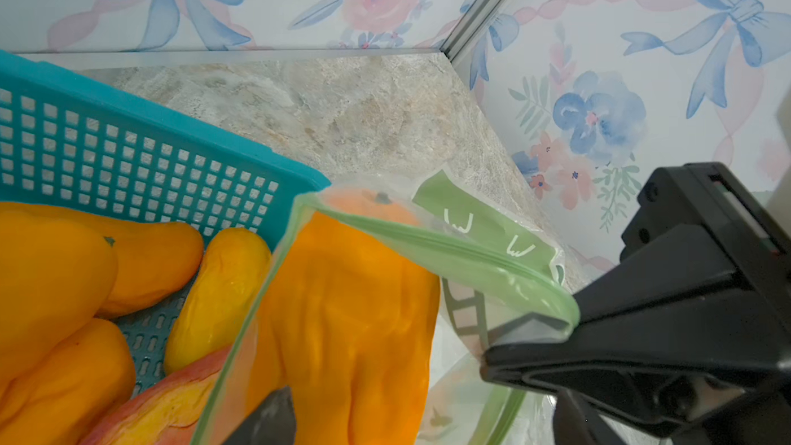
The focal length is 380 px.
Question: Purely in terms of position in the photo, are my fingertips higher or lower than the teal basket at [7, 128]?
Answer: lower

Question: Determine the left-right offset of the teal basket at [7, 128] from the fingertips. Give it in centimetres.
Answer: left by 26.3 cm

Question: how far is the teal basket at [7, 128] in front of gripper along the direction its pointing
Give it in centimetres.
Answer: 16.6 cm

